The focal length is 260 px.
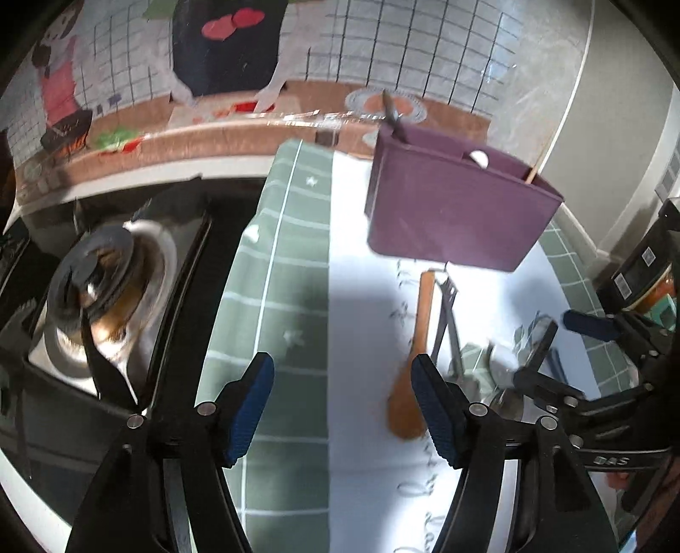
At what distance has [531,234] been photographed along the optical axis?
21.0cm

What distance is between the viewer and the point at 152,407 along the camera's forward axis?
0.127 metres

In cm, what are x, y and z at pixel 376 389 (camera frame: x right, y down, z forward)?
(2.4, 6.9, 16.6)

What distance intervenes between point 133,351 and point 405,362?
204 mm

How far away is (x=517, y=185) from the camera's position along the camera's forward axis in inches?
6.66

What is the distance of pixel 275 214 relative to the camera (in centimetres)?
23.9

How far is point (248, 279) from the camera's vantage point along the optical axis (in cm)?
19.5

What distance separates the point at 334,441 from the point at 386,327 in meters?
0.094

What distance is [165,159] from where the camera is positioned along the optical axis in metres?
0.319

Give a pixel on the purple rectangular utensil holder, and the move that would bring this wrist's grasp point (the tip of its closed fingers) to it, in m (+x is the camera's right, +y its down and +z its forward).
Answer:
(459, 208), offset (0.098, -0.100, 0.064)

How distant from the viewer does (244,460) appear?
117 millimetres

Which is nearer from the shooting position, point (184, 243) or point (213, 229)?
point (184, 243)

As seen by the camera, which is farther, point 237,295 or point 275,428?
point 237,295

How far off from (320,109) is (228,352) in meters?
0.329

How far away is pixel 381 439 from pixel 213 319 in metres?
0.143

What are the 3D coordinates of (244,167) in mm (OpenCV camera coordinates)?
(-134, -166, 317)

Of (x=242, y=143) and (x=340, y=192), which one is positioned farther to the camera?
(x=242, y=143)

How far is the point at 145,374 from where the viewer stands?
0.441 feet
